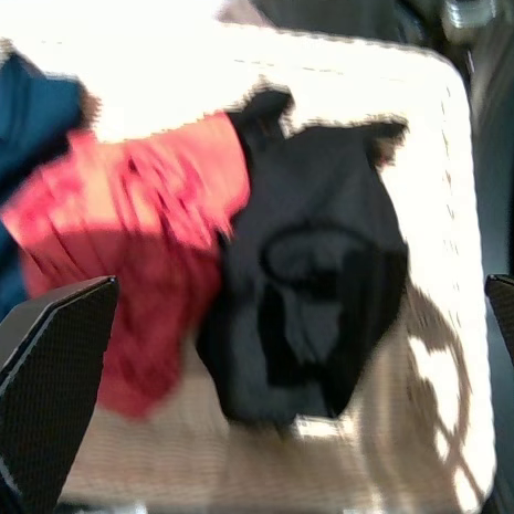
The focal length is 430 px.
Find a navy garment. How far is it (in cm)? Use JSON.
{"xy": [315, 260], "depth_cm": 28.7}
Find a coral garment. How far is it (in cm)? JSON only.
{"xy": [136, 210], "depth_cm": 27.3}
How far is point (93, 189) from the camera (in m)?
0.270
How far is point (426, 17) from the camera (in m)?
0.275
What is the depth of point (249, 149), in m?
0.304
